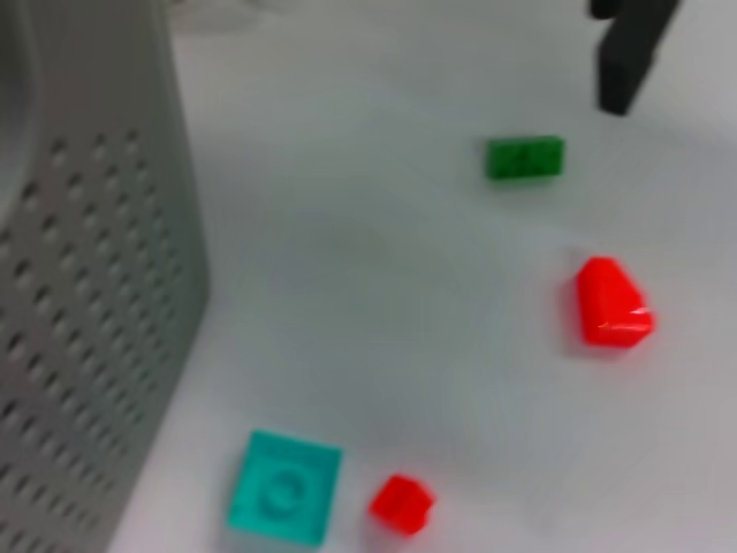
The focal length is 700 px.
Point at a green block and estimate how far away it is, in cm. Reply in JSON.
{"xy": [524, 158], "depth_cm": 30.2}
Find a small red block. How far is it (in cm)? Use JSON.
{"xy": [402, 504], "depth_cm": 22.8}
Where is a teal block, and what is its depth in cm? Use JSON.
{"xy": [285, 487], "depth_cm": 23.3}
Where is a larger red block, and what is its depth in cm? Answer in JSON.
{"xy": [610, 302], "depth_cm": 26.5}
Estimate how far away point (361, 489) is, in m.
0.24
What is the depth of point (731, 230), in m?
0.30
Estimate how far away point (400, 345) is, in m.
0.27
